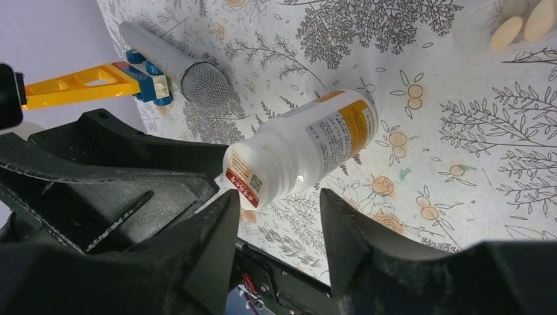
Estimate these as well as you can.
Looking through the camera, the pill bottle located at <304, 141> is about 163 mm away.
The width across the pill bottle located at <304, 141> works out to 46 mm.
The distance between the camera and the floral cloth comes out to 190 mm.
